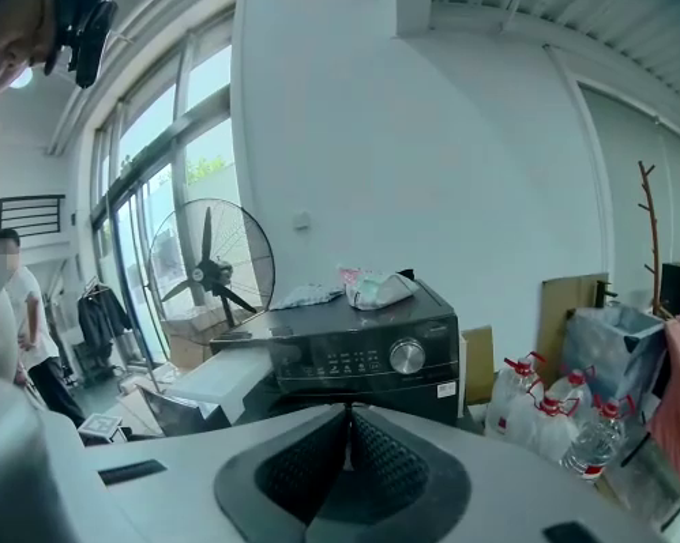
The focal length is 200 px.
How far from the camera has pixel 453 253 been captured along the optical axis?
1012mm

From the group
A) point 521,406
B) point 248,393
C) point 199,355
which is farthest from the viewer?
point 199,355

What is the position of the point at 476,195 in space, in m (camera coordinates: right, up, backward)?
(0.710, 0.425, -0.953)

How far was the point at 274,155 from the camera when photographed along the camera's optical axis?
1.187 metres

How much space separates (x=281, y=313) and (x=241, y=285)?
22.36 inches

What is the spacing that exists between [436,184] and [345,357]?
1.018 m

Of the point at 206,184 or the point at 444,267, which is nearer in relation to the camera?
the point at 444,267

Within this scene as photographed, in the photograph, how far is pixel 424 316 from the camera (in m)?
0.356

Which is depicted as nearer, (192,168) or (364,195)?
(364,195)

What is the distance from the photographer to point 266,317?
62.9cm

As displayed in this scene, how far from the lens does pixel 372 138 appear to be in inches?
41.20

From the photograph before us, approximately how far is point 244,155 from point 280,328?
1263 millimetres

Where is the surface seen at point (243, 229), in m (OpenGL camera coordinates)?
(-0.512, 0.233, -1.053)

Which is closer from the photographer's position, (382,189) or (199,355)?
(382,189)

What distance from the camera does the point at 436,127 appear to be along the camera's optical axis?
962 mm

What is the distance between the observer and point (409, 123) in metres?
0.993

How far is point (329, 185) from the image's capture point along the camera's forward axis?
44.50 inches

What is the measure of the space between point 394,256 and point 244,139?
1.225 meters

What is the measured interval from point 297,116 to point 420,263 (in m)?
1.137

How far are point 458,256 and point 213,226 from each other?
130.3cm

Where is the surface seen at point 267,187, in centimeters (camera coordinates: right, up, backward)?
(-44.2, 52.6, -122.0)

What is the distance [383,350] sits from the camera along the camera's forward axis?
0.351 metres

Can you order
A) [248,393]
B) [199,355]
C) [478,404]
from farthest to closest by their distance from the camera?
1. [199,355]
2. [478,404]
3. [248,393]
